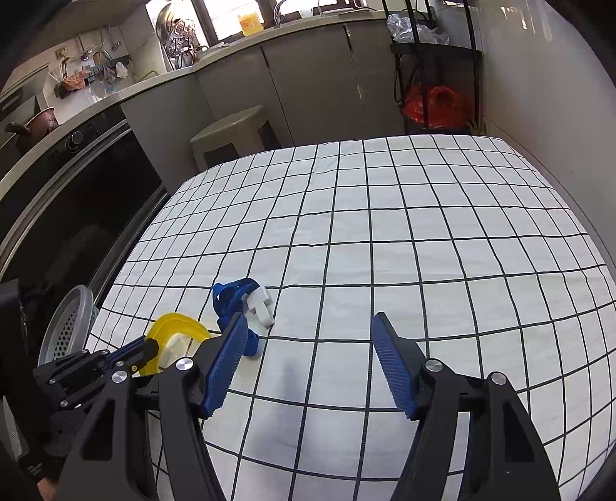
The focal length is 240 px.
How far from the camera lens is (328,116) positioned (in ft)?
2.97

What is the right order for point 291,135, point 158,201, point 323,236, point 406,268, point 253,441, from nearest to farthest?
point 253,441 → point 406,268 → point 323,236 → point 158,201 → point 291,135

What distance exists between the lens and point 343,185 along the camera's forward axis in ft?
0.92

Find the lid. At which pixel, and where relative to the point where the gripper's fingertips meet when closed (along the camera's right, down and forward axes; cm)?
[177,324], offset (-11.6, 1.7, 5.0)

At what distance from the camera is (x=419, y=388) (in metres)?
0.07

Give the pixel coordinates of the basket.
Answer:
(69, 324)

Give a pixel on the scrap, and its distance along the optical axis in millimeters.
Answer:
[235,293], 189 millimeters

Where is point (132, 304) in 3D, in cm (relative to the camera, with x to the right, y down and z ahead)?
(-23.6, 5.4, 24.7)

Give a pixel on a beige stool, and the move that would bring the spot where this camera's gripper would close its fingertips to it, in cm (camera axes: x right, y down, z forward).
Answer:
(231, 131), offset (-27.5, -49.8, 57.8)

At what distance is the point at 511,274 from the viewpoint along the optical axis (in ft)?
0.48

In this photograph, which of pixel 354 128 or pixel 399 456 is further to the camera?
pixel 354 128

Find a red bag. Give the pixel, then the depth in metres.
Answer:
[435,100], 0.491 metres

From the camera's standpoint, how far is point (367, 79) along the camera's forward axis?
0.74 meters

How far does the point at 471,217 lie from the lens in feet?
0.65

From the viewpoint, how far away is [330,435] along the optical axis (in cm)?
11.7

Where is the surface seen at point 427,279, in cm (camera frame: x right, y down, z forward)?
(9.3, 1.2, 17.1)

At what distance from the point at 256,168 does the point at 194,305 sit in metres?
0.26

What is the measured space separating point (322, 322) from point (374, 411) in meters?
0.07

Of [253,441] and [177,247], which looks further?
[177,247]

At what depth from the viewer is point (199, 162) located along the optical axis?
0.82 meters

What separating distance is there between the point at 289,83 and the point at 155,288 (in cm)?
97.9

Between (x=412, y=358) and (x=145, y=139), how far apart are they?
3.033 ft
